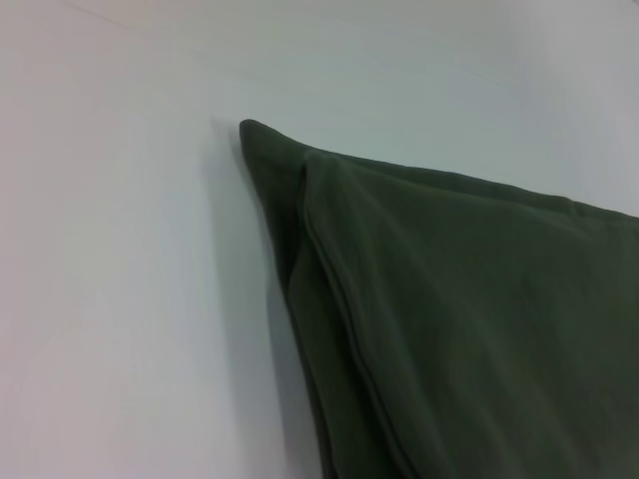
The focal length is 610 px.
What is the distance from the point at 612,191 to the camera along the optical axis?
46.1 cm

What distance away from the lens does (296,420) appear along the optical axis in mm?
210

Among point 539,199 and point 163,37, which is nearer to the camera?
point 163,37

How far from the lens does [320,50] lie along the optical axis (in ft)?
1.216

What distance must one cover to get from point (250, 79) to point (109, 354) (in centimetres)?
17.5

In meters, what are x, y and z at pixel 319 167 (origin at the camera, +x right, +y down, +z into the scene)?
(0.003, -0.034, 0.275)

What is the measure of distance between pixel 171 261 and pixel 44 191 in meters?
0.050

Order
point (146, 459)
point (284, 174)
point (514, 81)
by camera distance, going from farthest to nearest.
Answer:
point (514, 81), point (284, 174), point (146, 459)

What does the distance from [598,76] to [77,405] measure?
23.66 inches

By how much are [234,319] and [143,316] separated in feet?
0.109

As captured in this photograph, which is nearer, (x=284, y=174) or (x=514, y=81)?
(x=284, y=174)

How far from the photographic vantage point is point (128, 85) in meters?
0.268

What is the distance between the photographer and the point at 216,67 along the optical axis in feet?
1.010

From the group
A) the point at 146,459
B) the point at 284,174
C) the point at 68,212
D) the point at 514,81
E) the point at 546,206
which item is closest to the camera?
the point at 146,459

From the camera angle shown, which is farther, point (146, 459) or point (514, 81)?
point (514, 81)

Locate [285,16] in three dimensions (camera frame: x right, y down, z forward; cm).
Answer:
(-1.7, -13.8, 37.3)

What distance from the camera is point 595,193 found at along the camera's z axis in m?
0.444

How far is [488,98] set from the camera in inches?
17.72

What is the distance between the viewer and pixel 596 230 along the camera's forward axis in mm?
397

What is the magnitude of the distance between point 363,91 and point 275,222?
14.5 centimetres

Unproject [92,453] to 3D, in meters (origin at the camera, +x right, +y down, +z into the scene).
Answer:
(-0.062, 0.059, 0.172)

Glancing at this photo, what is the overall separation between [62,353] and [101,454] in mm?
33

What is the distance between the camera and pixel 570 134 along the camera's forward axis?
487mm
